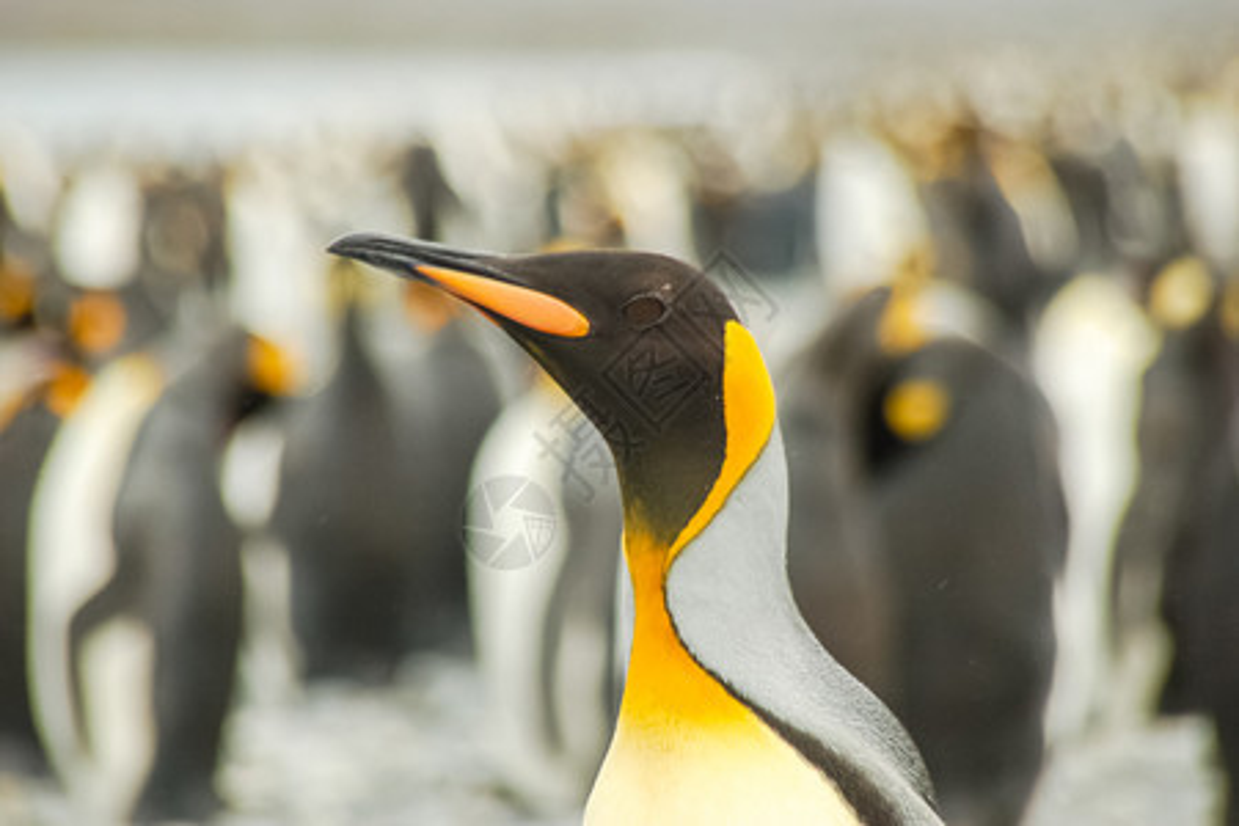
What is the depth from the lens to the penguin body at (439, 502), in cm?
1473.4
